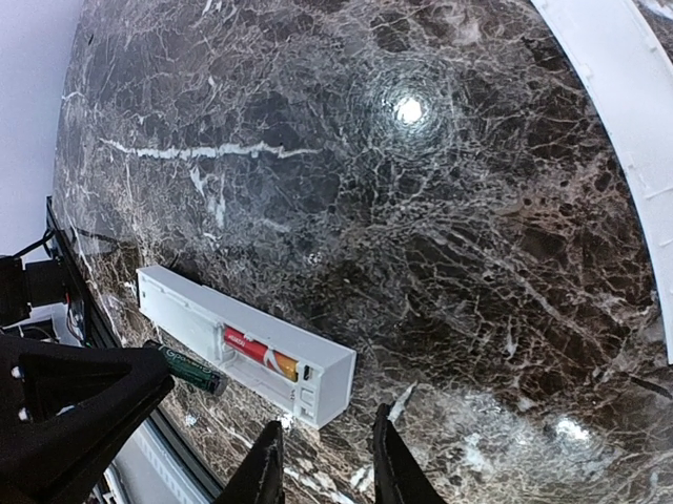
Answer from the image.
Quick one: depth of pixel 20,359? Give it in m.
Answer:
The depth is 0.101 m.
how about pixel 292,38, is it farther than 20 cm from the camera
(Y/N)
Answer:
N
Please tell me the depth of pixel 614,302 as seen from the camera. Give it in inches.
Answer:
Maybe 3.2 in.
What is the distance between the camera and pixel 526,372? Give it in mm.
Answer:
It's roughly 99 mm from the lens.
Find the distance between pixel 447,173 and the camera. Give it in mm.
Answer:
Looks like 108 mm.
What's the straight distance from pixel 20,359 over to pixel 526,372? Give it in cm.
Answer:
I'd say 18.3 cm.
